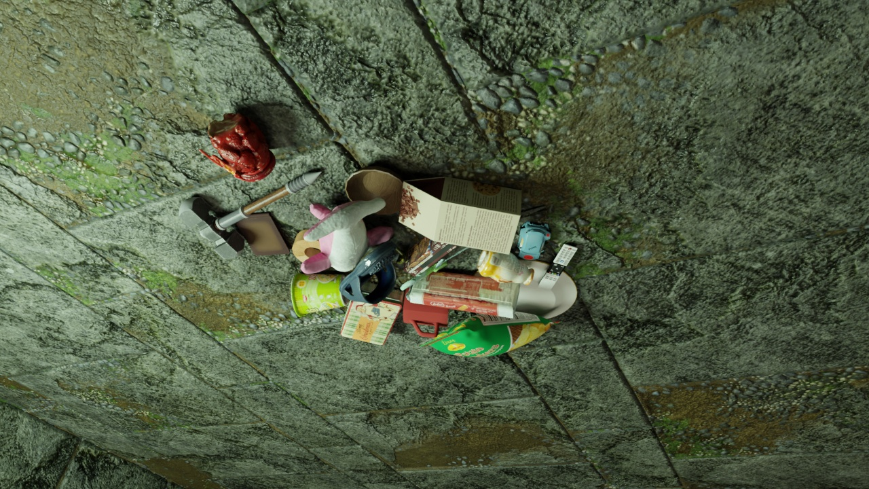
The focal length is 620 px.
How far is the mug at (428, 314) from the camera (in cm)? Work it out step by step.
Opposite edges: (402, 304), (447, 324)
Real size: about 10.6 cm
Size in pixels = sqrt((447 - 402)^2 + (324 - 304)^2) = 49 px
Distance from the camera = focal length * real size / size in pixels = 620 * 10.6 / 49 = 134.1 cm
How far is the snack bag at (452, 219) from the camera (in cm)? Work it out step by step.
Opposite edges: (400, 202), (518, 222)
Real size: about 21.3 cm
Size in pixels = sqrt((518 - 400)^2 + (222 - 202)^2) = 120 px
Distance from the camera = focal length * real size / size in pixels = 620 * 21.3 / 120 = 110.0 cm
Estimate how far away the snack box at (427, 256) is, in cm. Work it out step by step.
Opposite edges: (406, 272), (449, 244)
Real size: about 10.1 cm
Size in pixels = sqrt((449 - 406)^2 + (272 - 244)^2) = 51 px
Distance from the camera = focal length * real size / size in pixels = 620 * 10.1 / 51 = 122.8 cm
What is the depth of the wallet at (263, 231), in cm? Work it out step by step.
Opposite edges: (250, 214), (273, 255)
Real size: about 9.7 cm
Size in pixels = sqrt((273 - 250)^2 + (255 - 214)^2) = 47 px
Distance from the camera = focal length * real size / size in pixels = 620 * 9.7 / 47 = 128.0 cm
